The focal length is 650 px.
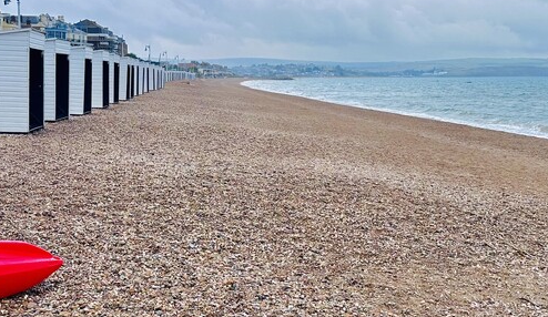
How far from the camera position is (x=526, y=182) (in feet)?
43.6

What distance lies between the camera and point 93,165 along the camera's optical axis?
35.6 feet

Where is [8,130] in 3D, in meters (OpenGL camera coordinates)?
(-6.09, 0.65, -14.70)

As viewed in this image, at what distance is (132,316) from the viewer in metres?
4.66

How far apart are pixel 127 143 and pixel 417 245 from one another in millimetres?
8549

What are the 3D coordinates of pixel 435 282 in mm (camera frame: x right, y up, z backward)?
(1512, -1156, -6191)

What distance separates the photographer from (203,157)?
41.9ft

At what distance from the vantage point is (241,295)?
5.27 meters

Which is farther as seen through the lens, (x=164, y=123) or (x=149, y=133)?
(x=164, y=123)

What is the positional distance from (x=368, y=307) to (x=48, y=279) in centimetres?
259

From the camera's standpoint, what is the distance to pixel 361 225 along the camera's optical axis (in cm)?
803

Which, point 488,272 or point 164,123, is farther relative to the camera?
point 164,123

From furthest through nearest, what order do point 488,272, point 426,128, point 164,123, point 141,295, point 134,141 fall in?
point 426,128
point 164,123
point 134,141
point 488,272
point 141,295

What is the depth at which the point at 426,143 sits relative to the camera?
2095cm

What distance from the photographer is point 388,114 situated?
134 feet

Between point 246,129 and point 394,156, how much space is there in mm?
6111

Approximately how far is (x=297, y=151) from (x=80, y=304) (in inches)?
423

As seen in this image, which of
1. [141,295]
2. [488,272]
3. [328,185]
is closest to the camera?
[141,295]

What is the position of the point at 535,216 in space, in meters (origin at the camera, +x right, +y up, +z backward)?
(3.79, -0.84, -9.58)

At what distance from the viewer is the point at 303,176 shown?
11304mm

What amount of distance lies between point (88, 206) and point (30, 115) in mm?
8389

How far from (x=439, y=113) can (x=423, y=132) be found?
18.8m

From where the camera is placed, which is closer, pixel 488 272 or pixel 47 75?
pixel 488 272
